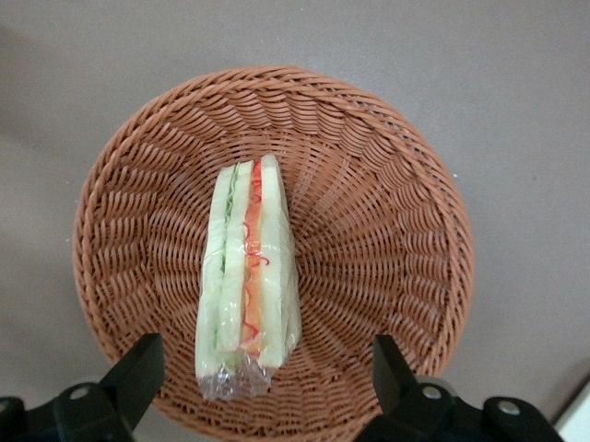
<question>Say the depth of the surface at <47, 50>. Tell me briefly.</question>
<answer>11.5 inches or so.</answer>
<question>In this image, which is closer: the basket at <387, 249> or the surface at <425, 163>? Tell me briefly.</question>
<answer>The surface at <425, 163>.</answer>
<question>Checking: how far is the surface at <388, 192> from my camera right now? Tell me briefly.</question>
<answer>Depth: 11.2 inches.</answer>
